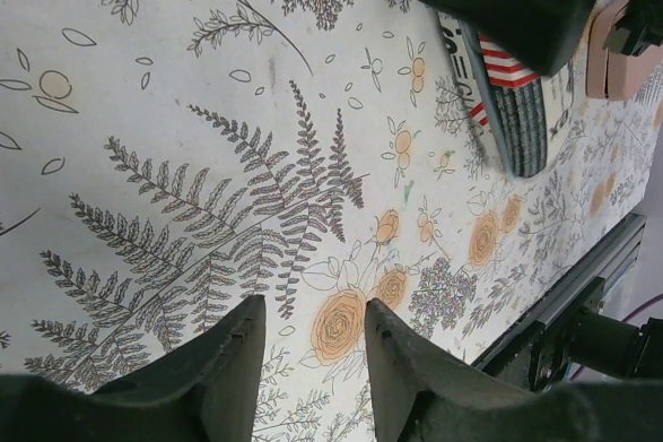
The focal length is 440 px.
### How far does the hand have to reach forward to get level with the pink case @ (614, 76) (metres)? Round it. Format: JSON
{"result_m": 0.26}

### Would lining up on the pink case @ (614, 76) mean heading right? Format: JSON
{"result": true}

